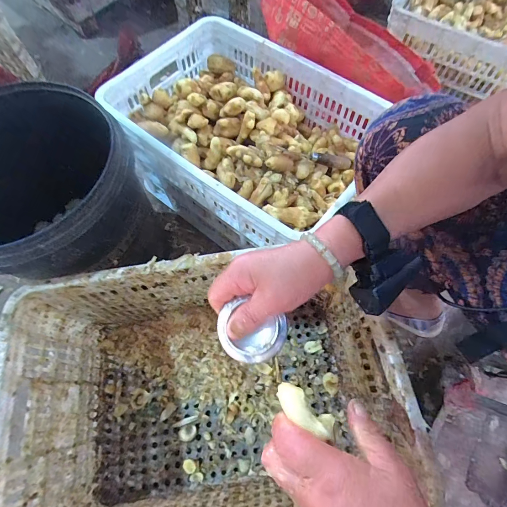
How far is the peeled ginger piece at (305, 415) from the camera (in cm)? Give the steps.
Edge pixels: (277, 388), (333, 438)
Actual size ≈ 6.0 cm
Apparent size = √((333 - 277)² + (438 - 388)²) = 75 px
Focal length ≈ 310 px
Distance = focal length · actual size / apparent size = 310 · 6.0 / 75 = 24.8 cm
